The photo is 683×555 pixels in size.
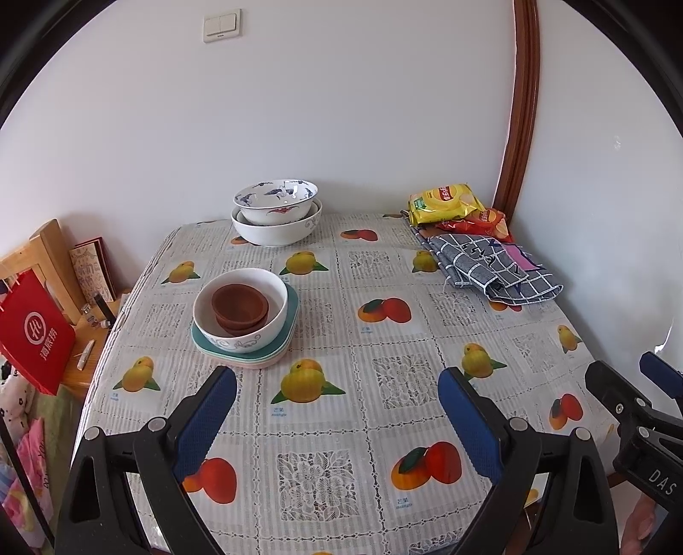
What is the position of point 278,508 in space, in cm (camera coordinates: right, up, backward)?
(-5.9, -21.0, -19.4)

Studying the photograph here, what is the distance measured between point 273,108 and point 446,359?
623 millimetres

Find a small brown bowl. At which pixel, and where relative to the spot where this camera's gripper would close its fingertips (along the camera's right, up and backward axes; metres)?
[240, 308], offset (-0.125, 0.020, -0.193)

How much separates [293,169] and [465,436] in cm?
64.7

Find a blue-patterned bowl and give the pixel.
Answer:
[277,200]

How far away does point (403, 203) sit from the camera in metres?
0.688

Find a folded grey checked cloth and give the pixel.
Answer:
[491, 269]

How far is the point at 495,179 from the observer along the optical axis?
66.1cm

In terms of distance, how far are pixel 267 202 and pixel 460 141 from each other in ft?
1.802

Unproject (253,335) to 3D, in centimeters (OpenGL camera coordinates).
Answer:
(-9.1, -4.1, -27.5)

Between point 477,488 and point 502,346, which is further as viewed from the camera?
point 502,346

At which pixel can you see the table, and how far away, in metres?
(384, 410), 0.285 metres

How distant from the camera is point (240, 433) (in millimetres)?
253

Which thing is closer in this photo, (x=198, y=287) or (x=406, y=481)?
(x=406, y=481)

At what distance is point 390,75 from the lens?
1.492ft

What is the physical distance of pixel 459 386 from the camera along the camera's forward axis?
95 millimetres

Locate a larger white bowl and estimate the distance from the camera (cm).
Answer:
(277, 228), 46.1 cm

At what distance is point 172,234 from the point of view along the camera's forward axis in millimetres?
578

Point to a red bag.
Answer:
(34, 333)

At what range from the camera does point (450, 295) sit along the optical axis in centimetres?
44.1

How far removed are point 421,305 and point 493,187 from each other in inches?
22.74

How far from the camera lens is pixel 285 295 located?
1.046 feet

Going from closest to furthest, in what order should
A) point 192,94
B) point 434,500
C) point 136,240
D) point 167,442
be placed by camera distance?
point 167,442, point 434,500, point 192,94, point 136,240
